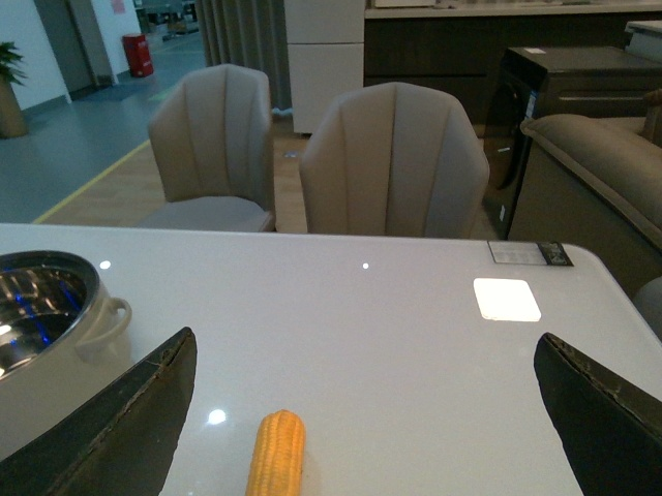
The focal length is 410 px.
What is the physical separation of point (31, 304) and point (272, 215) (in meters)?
0.94

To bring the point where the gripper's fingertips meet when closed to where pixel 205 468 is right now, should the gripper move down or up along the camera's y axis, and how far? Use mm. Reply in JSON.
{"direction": "down", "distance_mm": 197}

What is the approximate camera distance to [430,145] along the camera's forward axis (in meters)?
0.99

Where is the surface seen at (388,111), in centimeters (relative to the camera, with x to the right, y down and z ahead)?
(13.9, -34.5, 99.7)

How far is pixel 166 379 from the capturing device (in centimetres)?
8.3

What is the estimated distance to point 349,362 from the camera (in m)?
0.55

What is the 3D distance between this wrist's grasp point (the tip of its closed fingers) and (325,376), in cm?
44.7

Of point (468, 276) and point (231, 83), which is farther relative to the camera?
point (231, 83)

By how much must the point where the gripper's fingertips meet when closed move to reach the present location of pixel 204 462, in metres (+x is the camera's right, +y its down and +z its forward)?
(-0.139, 0.193, 0.320)

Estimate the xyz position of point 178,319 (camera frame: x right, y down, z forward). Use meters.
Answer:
(-0.228, 0.100, 0.612)

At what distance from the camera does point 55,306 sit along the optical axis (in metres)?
0.51

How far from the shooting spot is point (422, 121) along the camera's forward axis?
98.9 cm

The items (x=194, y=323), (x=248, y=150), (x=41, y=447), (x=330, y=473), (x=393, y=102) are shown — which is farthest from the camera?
(x=248, y=150)

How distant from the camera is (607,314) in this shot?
624 mm

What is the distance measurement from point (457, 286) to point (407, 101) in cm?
52.3

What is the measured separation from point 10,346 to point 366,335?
445 millimetres

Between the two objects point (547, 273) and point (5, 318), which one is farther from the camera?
point (547, 273)

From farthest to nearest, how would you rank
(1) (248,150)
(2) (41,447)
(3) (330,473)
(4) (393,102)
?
(1) (248,150)
(4) (393,102)
(3) (330,473)
(2) (41,447)

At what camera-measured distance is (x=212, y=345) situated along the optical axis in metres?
0.57

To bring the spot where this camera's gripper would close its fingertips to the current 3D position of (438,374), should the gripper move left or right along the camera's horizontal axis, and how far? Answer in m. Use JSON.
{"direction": "right", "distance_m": 0.129}

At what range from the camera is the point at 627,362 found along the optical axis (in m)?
0.55

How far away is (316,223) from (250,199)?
494 millimetres

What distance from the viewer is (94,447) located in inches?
2.51

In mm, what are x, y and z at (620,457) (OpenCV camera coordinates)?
(53, 37, 75)

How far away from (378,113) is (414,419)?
745 mm

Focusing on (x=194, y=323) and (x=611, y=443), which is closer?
(x=611, y=443)

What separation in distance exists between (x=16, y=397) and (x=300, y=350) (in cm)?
31.2
